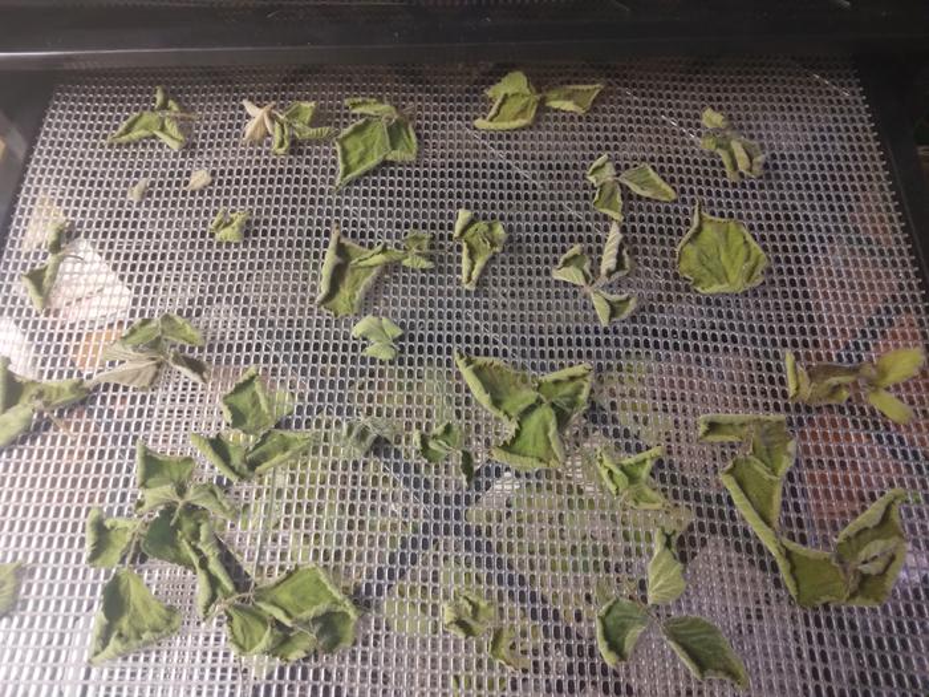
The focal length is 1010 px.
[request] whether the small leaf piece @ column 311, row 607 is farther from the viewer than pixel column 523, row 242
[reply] nope
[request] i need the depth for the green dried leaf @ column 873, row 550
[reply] about 35.8 centimeters
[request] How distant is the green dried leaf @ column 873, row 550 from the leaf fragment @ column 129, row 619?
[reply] about 26.1 centimeters
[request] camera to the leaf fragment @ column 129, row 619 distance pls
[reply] about 34.5 centimeters
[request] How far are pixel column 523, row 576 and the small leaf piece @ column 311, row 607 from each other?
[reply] about 7.5 centimeters
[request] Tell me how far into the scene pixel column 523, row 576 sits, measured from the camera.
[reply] about 35.7 centimeters
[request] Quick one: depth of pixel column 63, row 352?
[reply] about 38.6 centimeters
